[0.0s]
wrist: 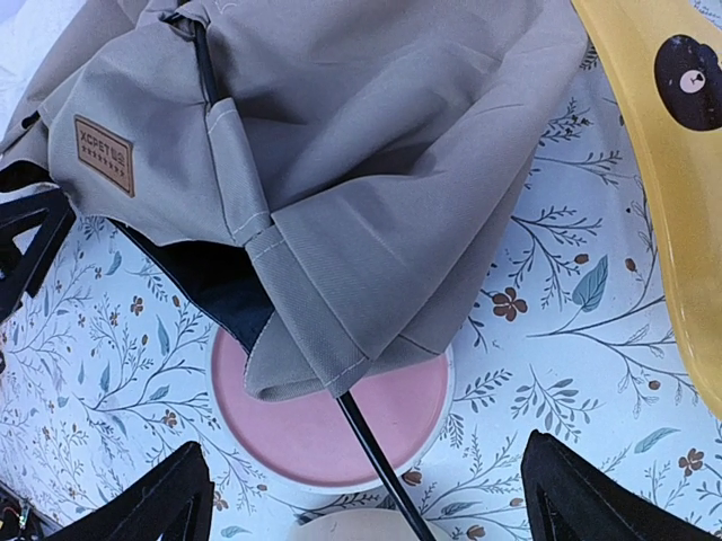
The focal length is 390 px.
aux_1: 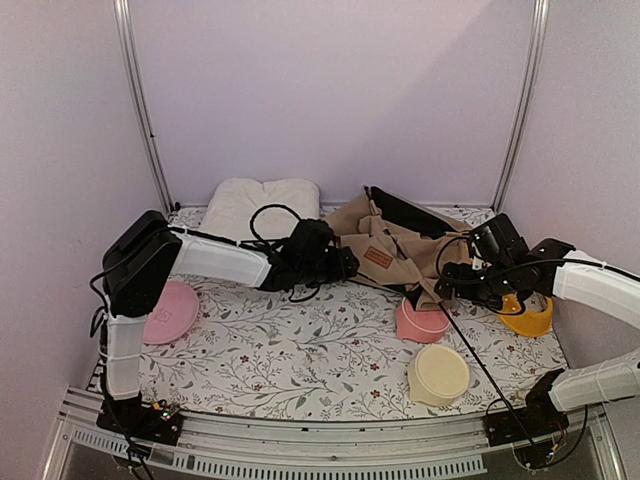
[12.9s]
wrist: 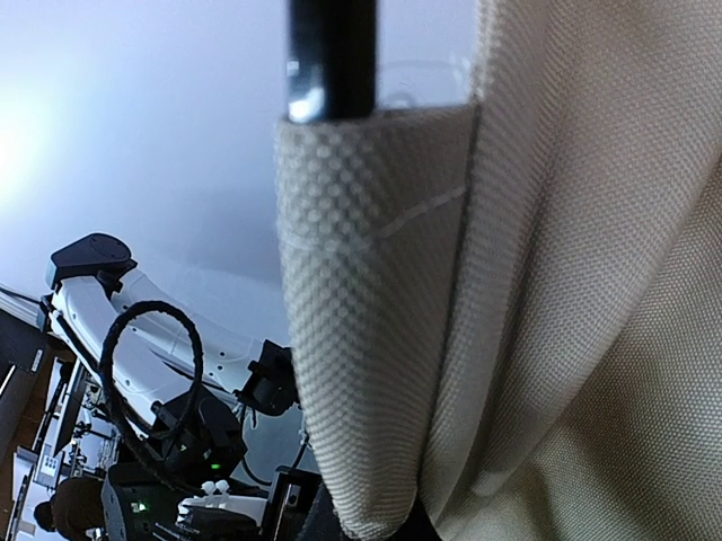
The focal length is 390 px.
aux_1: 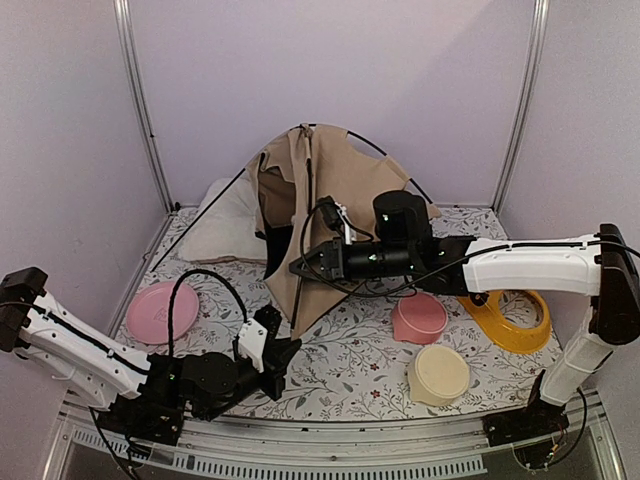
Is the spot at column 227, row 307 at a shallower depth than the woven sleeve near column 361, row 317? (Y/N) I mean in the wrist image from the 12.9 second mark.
N.
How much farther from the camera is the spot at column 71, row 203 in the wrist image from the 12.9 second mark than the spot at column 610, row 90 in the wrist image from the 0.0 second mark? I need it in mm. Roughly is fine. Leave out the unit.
351
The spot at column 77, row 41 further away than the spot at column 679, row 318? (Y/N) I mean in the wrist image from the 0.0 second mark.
Y.
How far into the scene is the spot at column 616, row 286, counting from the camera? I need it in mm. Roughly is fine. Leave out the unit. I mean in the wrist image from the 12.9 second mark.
67
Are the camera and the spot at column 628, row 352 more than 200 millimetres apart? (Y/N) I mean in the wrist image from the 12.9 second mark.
N.
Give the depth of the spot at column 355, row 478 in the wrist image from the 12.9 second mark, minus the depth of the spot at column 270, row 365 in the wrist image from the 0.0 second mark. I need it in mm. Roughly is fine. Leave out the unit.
-92
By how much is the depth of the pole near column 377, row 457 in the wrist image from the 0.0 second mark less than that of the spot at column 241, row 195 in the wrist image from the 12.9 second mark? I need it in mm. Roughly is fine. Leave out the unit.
467
